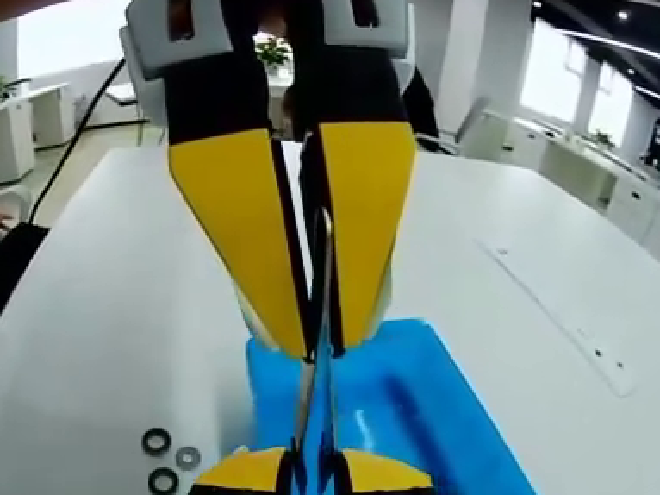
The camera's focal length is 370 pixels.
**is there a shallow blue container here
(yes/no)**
yes

